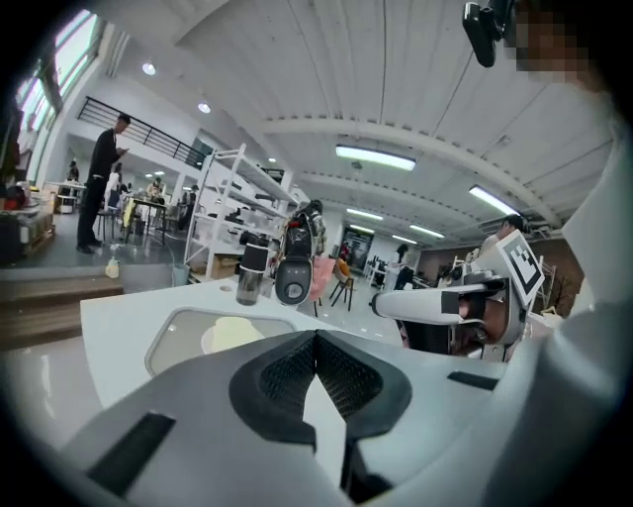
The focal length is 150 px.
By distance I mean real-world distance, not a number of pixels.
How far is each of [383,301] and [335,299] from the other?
295.7 cm

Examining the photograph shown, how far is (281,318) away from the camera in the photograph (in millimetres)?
505

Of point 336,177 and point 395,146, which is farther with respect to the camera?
point 336,177

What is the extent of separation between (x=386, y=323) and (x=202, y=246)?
11.054 ft

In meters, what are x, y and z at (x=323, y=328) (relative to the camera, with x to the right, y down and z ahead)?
(0.035, 0.272, 0.521)

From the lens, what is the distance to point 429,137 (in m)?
1.40

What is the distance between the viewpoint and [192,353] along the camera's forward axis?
0.756 feet

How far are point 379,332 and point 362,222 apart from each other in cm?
349.6

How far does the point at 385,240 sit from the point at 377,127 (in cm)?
354.1

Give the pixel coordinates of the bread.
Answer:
(230, 333)

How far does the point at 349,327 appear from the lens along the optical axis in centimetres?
218.6

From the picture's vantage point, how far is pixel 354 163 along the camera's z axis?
229.5 cm

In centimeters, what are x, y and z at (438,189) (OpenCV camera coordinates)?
(265.5, -139.6, 252.0)

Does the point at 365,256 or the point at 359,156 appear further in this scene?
the point at 365,256

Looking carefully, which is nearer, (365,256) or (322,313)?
(322,313)

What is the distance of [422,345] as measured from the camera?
113 mm

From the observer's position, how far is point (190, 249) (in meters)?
1.79

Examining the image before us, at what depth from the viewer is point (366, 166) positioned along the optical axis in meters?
2.82
